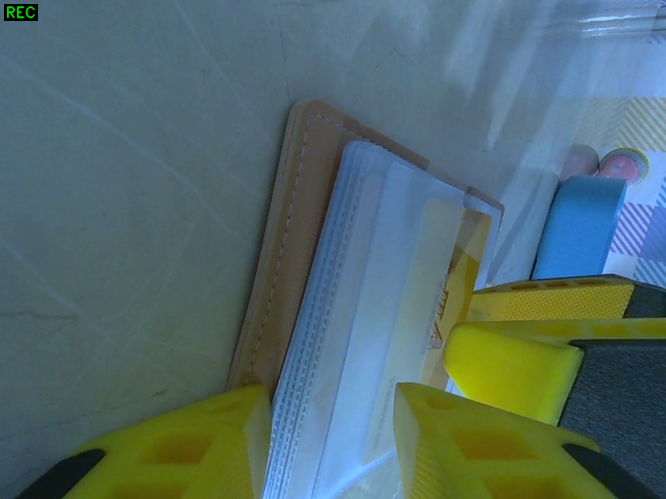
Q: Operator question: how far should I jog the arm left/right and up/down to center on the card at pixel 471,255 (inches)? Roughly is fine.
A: 2 inches to the right, 0 inches up
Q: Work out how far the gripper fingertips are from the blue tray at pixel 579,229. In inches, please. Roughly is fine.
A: 12 inches
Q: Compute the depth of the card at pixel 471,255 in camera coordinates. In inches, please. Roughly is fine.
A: 6 inches
